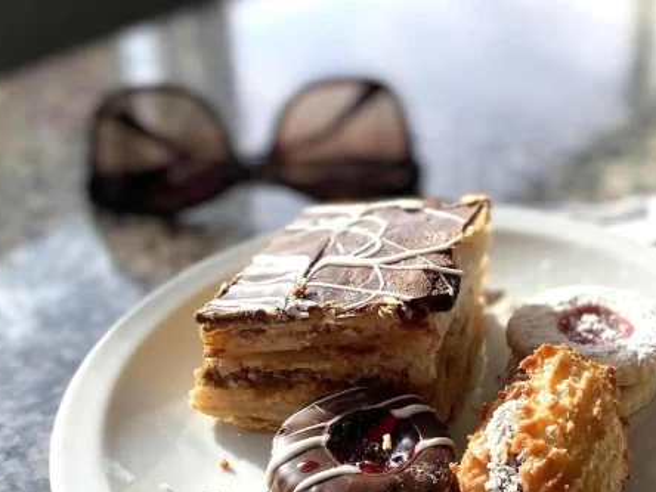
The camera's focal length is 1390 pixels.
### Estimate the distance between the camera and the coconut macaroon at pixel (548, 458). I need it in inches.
14.2 inches.

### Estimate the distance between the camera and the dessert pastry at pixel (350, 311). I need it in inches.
16.2 inches.

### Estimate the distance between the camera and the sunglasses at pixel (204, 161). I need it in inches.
22.6 inches.

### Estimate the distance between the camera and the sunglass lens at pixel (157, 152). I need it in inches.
22.5 inches.

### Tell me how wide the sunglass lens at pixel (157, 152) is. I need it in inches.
2.2 inches.

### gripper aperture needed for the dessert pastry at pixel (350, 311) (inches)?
3.0 inches.

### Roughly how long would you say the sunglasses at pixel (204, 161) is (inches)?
5.2 inches.

